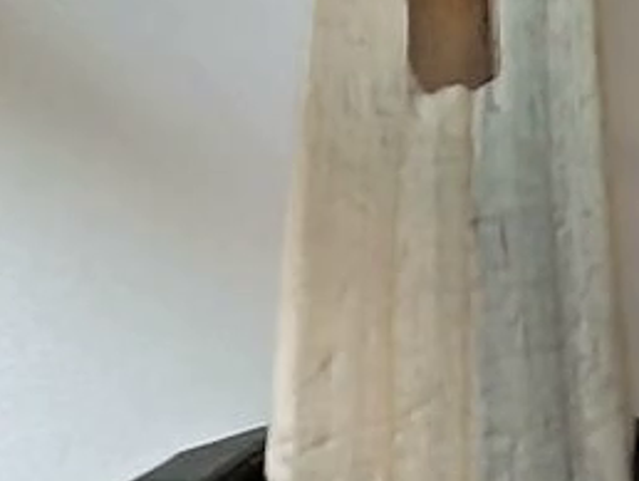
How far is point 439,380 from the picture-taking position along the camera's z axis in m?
0.08

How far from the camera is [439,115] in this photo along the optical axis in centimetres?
9.7

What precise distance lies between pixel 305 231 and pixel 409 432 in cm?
2.8

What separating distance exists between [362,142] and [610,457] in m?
0.05

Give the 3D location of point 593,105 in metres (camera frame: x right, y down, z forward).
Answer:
(0.034, -0.017, 0.093)

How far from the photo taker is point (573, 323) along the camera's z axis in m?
0.08

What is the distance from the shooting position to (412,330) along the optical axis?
8.4 centimetres

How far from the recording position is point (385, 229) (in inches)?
3.60

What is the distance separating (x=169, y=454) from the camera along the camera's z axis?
104 mm

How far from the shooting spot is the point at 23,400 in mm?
113

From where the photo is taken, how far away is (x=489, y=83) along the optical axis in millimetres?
99

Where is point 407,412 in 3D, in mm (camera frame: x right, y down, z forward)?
(9, 18, 79)

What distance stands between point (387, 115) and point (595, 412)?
0.05 metres

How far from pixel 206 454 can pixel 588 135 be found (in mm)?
58

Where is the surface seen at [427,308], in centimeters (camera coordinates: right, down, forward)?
(1.2, 0.7, 8.5)

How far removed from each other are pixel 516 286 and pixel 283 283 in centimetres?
2.7

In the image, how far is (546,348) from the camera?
0.259 ft

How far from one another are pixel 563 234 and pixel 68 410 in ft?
0.23
